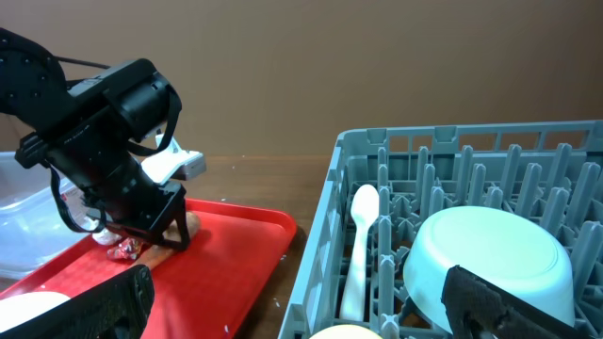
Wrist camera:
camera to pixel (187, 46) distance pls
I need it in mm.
612 mm
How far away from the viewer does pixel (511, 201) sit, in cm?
38 cm
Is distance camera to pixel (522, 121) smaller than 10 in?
Nope
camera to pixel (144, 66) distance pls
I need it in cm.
30 cm
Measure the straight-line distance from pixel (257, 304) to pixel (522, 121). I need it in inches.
21 in
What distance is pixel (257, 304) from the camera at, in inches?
12 in
